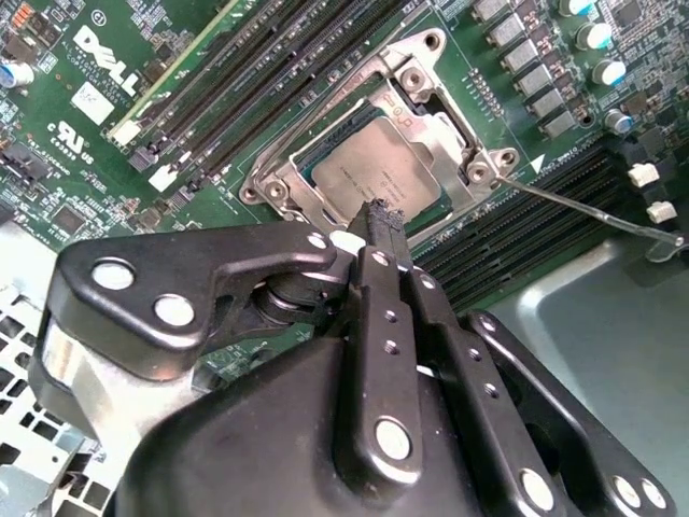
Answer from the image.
how far is the thin silver cpu cover at x=451, y=139 from pixel x=516, y=475 in real life
Answer in a sentence.
The distance of pixel x=516, y=475 from the thin silver cpu cover at x=451, y=139 is about 119 mm.
Is the distance from the camera to pixel x=516, y=475 smaller than the distance from the camera to the thin silver cpu cover at x=451, y=139? Return a boolean.
true
Could you work out the distance between pixel x=654, y=154 and pixel x=574, y=100? Answer in a sentence.
The direct distance between pixel x=654, y=154 and pixel x=574, y=100 works out to 40 mm.
What depth does the camera see pixel x=121, y=208 at? Answer in a sentence.
The camera is separated from pixel x=121, y=208 by 190 mm.
